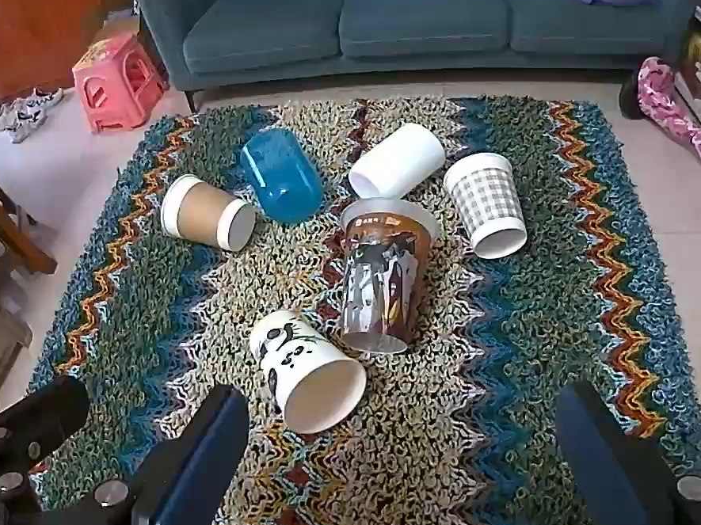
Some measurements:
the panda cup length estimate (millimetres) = 100
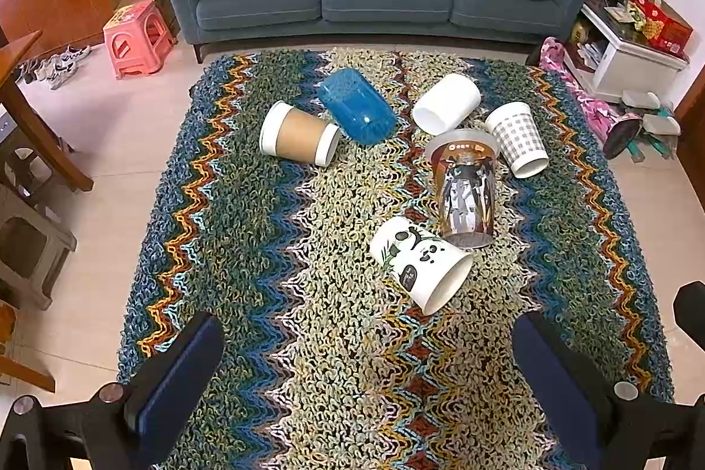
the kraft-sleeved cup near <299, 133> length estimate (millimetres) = 92
